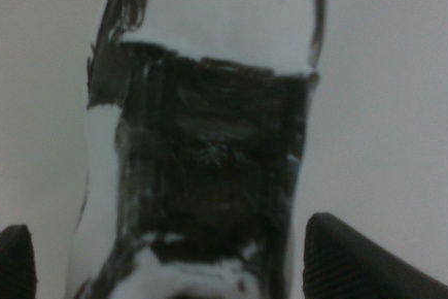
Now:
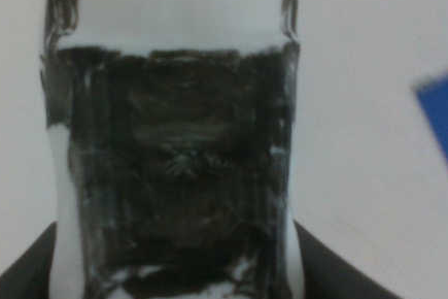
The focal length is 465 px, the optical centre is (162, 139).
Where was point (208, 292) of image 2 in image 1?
moved
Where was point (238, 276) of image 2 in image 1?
moved
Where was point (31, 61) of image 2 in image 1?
hidden
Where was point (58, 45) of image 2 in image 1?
moved
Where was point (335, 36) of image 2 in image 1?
out of view
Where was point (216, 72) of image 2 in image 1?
moved
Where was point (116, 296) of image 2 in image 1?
moved
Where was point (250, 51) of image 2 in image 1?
moved
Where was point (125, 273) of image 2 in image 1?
moved
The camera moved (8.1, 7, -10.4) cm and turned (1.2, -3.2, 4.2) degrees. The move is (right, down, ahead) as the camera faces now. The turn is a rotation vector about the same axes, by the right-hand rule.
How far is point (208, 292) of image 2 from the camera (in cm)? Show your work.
Same point in image 1: it moved, so can't triangulate
Estimated depth ≈ 7.3 cm
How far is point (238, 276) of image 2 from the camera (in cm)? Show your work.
Same point in image 1: it moved, so can't triangulate
Estimated depth ≈ 7.4 cm
